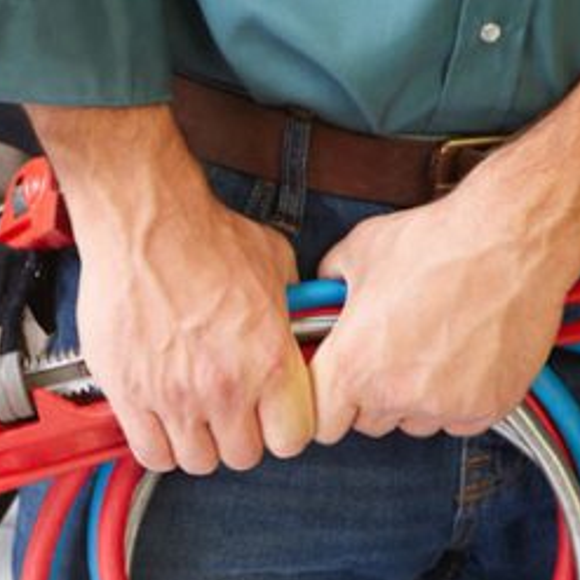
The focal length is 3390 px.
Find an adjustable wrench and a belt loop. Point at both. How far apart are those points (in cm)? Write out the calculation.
Adjustable wrench: at (34, 419), depth ≈ 155.5 cm
Belt loop: at (294, 172), depth ≈ 154.0 cm
Difference across the image ≈ 16.3 cm
Depth difference = 155.5 - 154.0 = 1.5 cm
Distance = √(difference across the image² + depth difference²) = √(16.3² + 1.5²) = 16.4 cm
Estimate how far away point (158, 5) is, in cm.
150.4
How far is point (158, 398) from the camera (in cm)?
150.1
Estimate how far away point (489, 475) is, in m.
1.582
